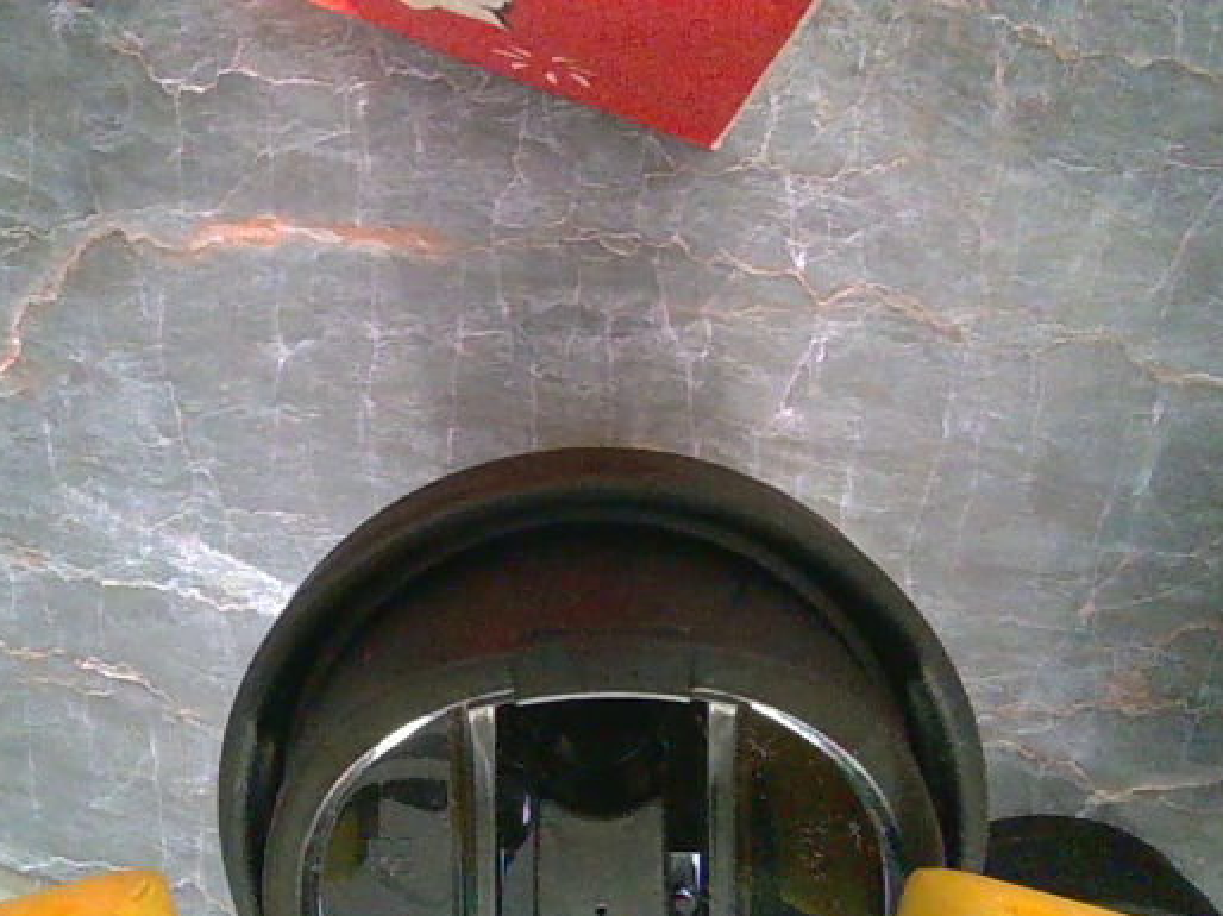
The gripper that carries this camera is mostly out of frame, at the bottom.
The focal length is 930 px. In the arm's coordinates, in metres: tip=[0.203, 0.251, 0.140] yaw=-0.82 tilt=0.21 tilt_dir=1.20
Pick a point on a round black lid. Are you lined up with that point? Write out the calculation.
Round black lid: at (596, 812)
Going straight down, the gripper lands at: (537, 909)
Error right in the picture ≈ 0.006 m
Error up in the picture ≈ 0.011 m
Picture right, in the arm's axes = (cos(yaw), sin(yaw)) = (cos(-0.82), sin(-0.82)) = (0.682, -0.731)
Picture up, in the arm's axes = (-sin(yaw), cos(yaw)) = (0.731, 0.682)
Move = error right * picture right + error up * picture up = 0.006 * (0.682, -0.731) + 0.011 * (0.731, 0.682) = (0.012, 0.003) m
New position = tip + move = (0.203, 0.251) + (0.012, 0.003) = (0.215, 0.254) m
Distance to move = sqrt(0.012^2 + 0.003^2) = 0.012 m
Lined up (within 0.02 m)? 0.012 < 0.02, so yes
